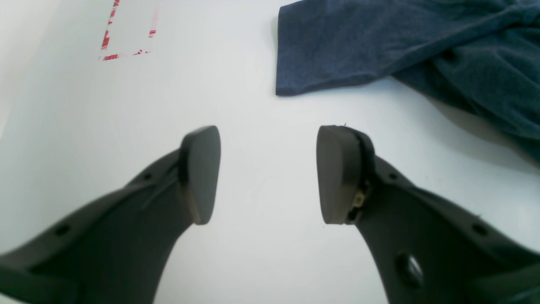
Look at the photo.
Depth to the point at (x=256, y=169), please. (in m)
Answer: 0.218 m
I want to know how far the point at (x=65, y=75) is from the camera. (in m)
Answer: 0.335 m
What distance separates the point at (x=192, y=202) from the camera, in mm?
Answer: 90 mm
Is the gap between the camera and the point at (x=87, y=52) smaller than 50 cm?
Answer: Yes
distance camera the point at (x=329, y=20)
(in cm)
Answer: 25.8 cm
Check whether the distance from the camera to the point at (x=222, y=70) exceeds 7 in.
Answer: Yes
